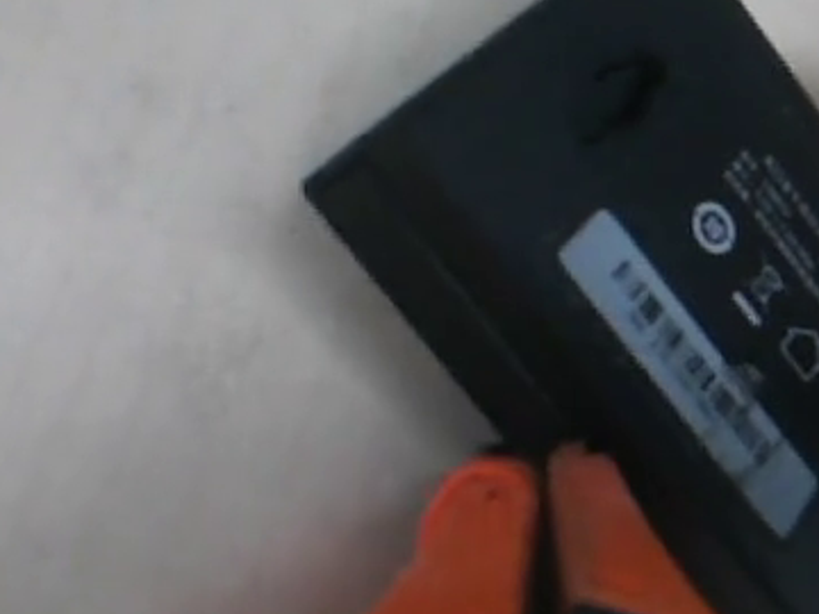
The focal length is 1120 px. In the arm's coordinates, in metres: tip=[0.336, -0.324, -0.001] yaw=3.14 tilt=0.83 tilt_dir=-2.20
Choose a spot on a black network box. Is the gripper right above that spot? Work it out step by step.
Black network box: at (676, 267)
Where the gripper would land: (525, 529)
Error right in the picture ~ 0.006 m
Error up in the picture ~ 0.026 m
Picture right, in the arm's axes = (cos(yaw), sin(yaw)) = (cos(3.14), sin(3.14)) = (-1.000, 0.002)
Picture up, in the arm's axes = (-sin(yaw), cos(yaw)) = (-0.002, -1.000)
Move = error right * picture right + error up * picture up = 0.006 * (-1.000, 0.002) + 0.026 * (-0.002, -1.000) = (-0.006, -0.026) m
Goal = tip + move = (0.336, -0.324) + (-0.006, -0.026) = (0.330, -0.350) m
Distance to move = sqrt((-0.006)**2 + (-0.026)**2) = 0.027 m
Lined up (within 0.02 m)? 0.027 >= 0.02, so no
